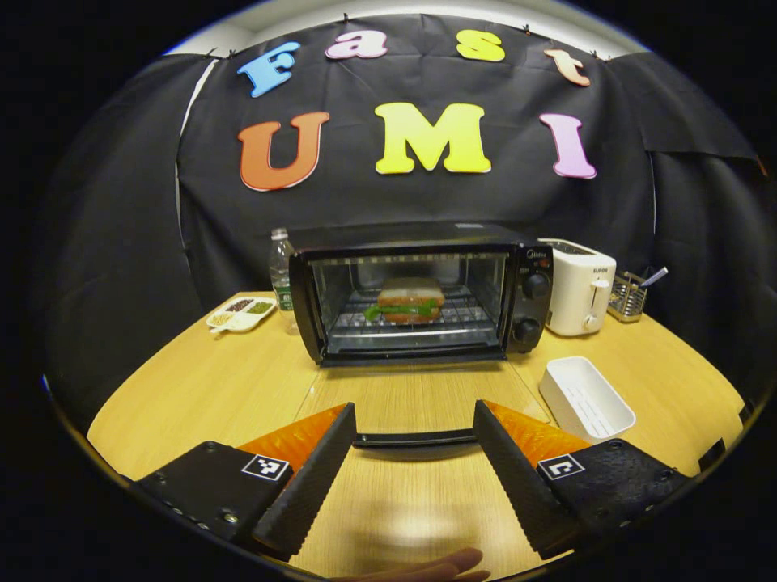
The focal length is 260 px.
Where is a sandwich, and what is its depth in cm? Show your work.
Position in the image: (409, 299)
Edges: (377, 301), (443, 301)
Apparent size = 443 - 377 = 66 px
Real size ≈ 9.8 cm
Depth = focal length * real size / apparent size = 260 * 9.8 / 66 = 38.6 cm
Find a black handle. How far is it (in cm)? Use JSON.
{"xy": [414, 439], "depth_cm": 21.0}
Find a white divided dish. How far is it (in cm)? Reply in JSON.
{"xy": [241, 314], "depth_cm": 47.8}
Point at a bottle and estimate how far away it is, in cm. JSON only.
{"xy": [280, 271], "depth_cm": 41.0}
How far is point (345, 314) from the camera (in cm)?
42.1
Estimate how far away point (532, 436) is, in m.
0.096
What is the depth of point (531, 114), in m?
0.582
